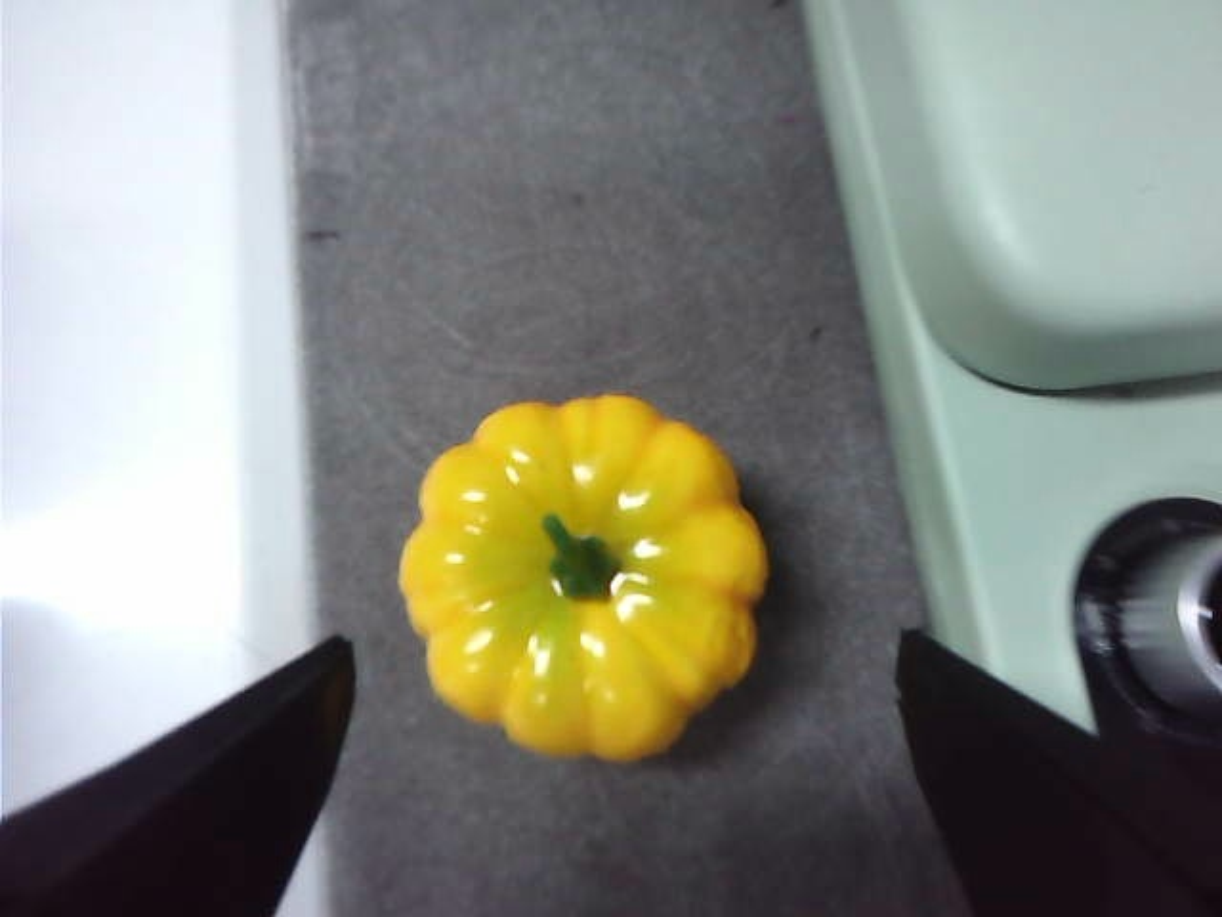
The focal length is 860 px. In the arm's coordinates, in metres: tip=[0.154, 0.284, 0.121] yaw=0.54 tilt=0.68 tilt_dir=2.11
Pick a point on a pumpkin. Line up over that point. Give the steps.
Pumpkin: pixel (583, 575)
Spot straight below the gripper: (628, 681)
Gap right in the image ~ -0.009 m
Gap up in the image ~ 0.020 m
Image right, in the arm's axes = (cos(yaw), sin(yaw)) = (cos(0.54), sin(0.54)) = (0.858, 0.514)
Image up, in the arm's axes = (-sin(yaw), cos(yaw)) = (-0.514, 0.858)
Move = gap right * image right + gap up * image up = -0.009 * (0.858, 0.514) + 0.020 * (-0.514, 0.858) = (-0.018, 0.013) m
Goal = tip + move = (0.154, 0.284) + (-0.018, 0.013) = (0.136, 0.297) m
Length of the move = sqrt((-0.018)**2 + 0.013**2) = 0.022 m
Already lined up (within 0.02 m)? 0.022 >= 0.02, so no
